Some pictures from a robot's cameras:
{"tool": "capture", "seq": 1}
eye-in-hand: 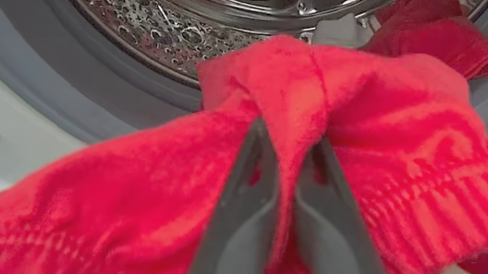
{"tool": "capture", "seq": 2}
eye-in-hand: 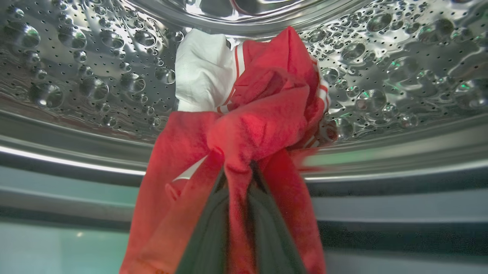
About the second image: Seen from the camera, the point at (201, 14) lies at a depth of 27.6 centimetres.
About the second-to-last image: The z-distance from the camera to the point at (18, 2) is 22.7 centimetres.
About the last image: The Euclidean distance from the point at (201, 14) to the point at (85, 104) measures 20.6 centimetres.
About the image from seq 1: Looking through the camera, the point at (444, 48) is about 24.2 centimetres away.
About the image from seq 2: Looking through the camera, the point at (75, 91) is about 18.4 centimetres away.
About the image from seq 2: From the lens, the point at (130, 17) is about 23.6 centimetres away.
